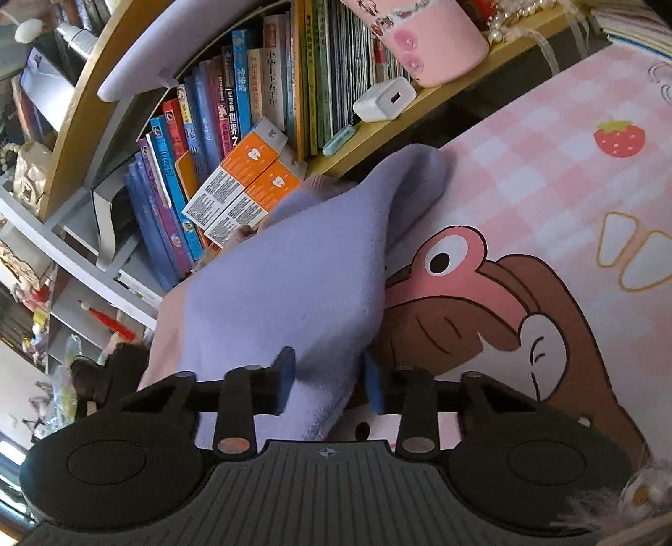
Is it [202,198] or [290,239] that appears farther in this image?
[202,198]

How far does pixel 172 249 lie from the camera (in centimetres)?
47.7

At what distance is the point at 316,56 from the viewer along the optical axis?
0.272 m

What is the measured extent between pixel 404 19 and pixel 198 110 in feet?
0.859

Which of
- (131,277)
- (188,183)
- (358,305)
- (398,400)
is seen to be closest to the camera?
(398,400)

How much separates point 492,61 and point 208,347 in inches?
13.70

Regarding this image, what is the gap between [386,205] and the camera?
176mm

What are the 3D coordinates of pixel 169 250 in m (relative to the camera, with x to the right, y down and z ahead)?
(-0.261, -0.048, 0.480)

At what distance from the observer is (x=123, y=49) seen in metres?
0.229

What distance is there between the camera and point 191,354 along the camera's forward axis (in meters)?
0.256

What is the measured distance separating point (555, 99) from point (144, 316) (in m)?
0.604

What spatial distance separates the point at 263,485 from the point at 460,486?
36 mm

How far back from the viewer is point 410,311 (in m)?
0.173

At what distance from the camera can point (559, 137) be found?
14.8cm

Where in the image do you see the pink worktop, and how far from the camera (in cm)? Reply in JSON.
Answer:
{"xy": [546, 177], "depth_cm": 14.5}

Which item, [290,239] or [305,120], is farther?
[305,120]

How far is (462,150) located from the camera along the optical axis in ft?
0.732

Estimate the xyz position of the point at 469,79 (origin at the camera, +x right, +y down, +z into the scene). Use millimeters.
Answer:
(128, -177, 214)
